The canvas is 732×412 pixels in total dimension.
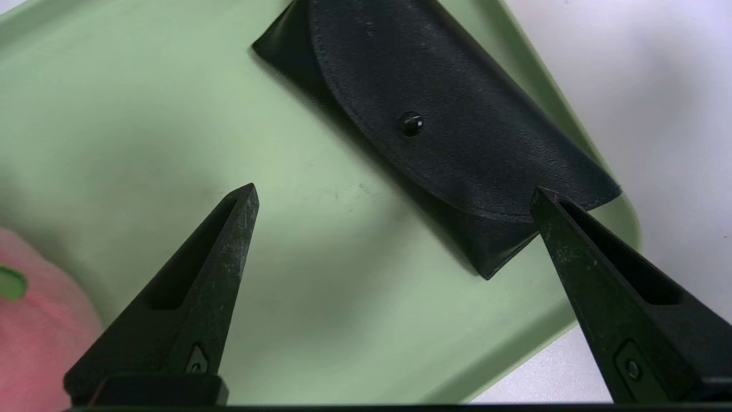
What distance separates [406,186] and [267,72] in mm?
91

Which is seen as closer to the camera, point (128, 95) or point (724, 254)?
point (128, 95)

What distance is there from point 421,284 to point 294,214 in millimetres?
74

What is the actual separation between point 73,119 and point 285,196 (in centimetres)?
11.0

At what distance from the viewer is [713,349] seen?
65 millimetres

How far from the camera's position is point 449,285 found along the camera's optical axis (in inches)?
7.46

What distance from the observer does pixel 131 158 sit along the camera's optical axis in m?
0.18

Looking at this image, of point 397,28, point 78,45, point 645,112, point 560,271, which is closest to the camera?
point 560,271

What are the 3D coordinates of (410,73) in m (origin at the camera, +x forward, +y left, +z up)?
(0.153, -0.019, 0.056)

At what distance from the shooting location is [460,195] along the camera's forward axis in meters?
0.16

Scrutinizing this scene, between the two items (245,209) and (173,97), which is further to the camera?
(173,97)

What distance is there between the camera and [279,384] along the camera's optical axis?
0.18m

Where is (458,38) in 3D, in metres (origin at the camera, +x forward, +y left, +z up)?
(0.152, -0.039, 0.070)

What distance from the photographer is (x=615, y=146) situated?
19.9 centimetres

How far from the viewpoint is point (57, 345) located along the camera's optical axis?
0.12 m

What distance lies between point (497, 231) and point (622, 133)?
0.330ft

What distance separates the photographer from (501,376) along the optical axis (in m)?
0.18

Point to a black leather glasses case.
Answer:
[457,143]
